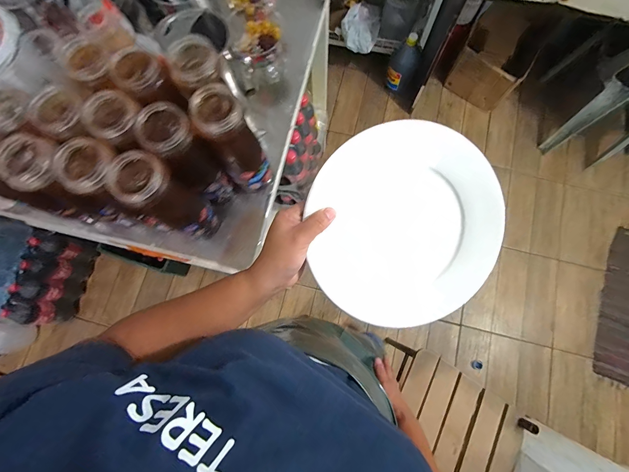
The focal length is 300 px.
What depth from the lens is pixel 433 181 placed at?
379 mm

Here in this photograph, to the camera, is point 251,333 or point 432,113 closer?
point 251,333

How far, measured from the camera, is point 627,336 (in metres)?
1.37

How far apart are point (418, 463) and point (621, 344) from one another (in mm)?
1746

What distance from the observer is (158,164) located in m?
0.42

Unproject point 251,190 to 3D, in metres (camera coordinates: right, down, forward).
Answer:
(-0.134, -0.096, 0.634)

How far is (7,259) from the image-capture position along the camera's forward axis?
43.10 inches

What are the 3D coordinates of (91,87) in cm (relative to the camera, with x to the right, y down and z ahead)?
(-34.6, -23.1, 46.5)

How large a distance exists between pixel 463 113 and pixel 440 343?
1.21 meters

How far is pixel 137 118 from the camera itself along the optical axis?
0.44 metres

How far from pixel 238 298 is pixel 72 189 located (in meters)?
0.29

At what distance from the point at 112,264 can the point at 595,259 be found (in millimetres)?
2385

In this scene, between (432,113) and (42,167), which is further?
(432,113)

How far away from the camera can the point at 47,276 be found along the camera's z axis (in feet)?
4.08

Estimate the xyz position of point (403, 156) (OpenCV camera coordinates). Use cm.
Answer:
(10.9, -9.7, 36.6)

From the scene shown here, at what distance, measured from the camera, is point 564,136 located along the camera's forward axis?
4.582 ft

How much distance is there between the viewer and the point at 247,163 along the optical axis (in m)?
0.54

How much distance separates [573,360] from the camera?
1357 millimetres

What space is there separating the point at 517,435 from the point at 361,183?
98.6 centimetres

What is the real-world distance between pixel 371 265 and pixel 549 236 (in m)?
1.50

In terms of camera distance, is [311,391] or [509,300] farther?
[509,300]

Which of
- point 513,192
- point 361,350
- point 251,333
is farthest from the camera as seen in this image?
point 513,192

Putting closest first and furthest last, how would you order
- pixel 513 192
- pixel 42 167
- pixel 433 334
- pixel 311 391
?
pixel 311 391, pixel 42 167, pixel 433 334, pixel 513 192
